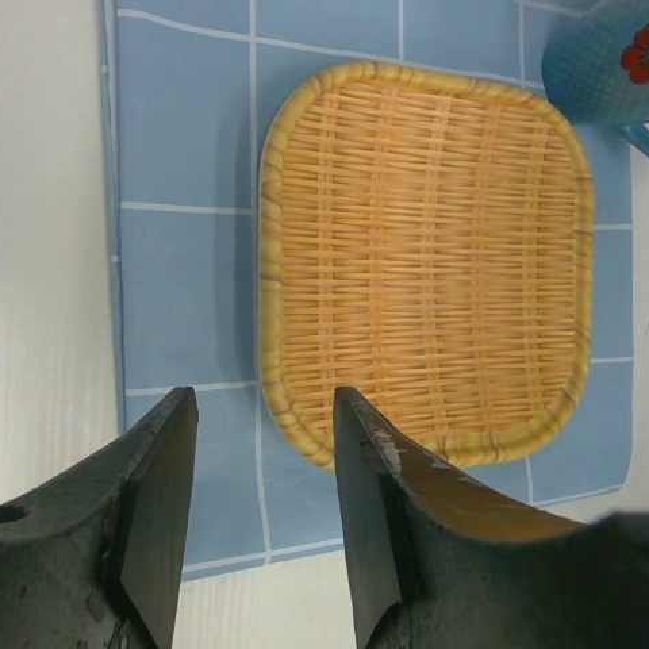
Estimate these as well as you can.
Does the woven yellow square tray at (427,179) need to be pushed right or left to be horizontally centred in the photo?
left
With the woven yellow square tray at (427,179) as reference, answer right or left: where is the square blue cloth at (208,66) in the image?
left
Toward the square blue cloth at (208,66), does the woven yellow square tray at (427,179) need to move up or down in the image?
up
